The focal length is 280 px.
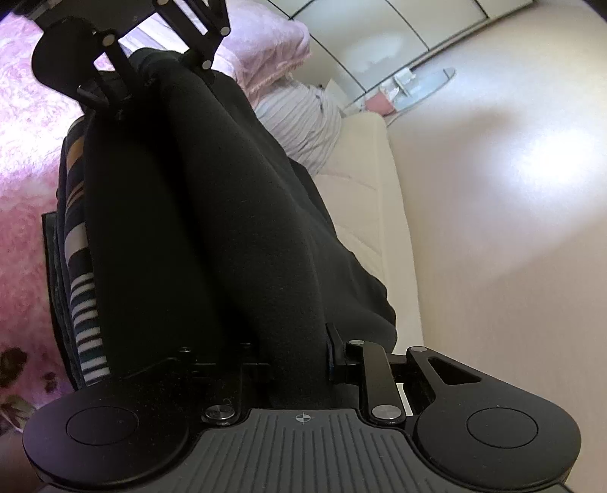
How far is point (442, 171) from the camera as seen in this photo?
79.1cm

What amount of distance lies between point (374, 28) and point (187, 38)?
1.98 metres

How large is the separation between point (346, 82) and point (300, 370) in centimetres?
217.7

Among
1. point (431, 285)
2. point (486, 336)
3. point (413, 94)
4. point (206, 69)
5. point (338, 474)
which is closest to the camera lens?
point (338, 474)

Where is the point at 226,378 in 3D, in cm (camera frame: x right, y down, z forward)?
(-2.0, 3.1, 7.3)

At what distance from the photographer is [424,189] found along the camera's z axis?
0.81 meters

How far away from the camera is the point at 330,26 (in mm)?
1438

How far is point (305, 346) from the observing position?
0.10 m

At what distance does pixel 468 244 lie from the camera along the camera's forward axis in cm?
58.6

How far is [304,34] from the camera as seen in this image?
689 mm

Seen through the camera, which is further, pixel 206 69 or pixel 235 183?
pixel 206 69

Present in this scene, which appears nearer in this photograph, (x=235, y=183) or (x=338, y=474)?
(x=338, y=474)

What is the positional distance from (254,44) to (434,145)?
2.342ft

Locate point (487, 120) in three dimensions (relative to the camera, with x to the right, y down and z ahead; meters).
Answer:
(0.676, -0.520, 0.743)

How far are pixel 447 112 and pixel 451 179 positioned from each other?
1.537ft

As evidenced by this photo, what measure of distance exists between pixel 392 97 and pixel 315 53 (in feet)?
2.47

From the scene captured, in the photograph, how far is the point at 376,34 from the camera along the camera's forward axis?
1430mm

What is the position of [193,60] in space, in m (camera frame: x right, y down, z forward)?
(-0.104, -0.205, 0.214)

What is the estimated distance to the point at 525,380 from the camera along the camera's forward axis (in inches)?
13.24

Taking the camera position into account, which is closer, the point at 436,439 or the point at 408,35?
the point at 436,439

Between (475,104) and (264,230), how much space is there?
3.951 feet

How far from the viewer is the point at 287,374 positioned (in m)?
0.10

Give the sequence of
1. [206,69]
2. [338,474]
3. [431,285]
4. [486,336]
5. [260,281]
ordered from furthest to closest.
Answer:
[431,285] > [486,336] > [206,69] > [260,281] > [338,474]
